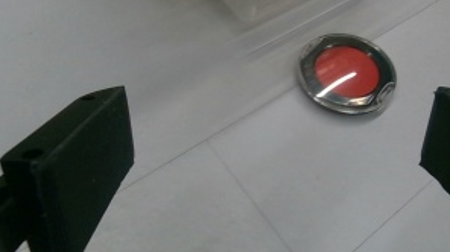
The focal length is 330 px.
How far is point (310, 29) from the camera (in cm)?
23.3
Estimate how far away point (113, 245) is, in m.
0.154
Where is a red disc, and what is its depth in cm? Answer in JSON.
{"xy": [347, 73], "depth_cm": 20.5}
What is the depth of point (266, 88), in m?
0.205
